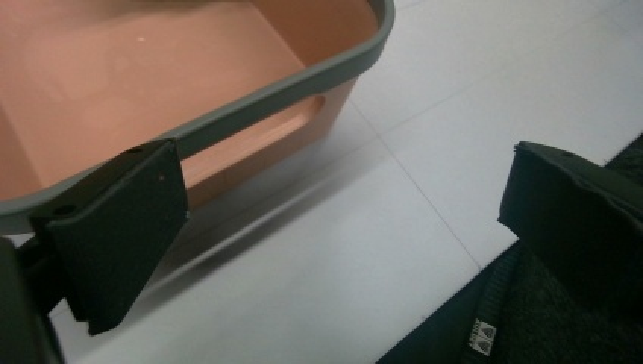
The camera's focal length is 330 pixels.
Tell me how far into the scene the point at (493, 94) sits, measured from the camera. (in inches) about 10.3 in
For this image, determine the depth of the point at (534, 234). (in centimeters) about 8.0 cm
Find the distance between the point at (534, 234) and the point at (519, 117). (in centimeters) about 21.5 cm
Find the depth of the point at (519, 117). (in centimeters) about 25.7 cm
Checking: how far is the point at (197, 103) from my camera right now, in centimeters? about 21.0 cm
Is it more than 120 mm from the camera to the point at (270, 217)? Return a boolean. true
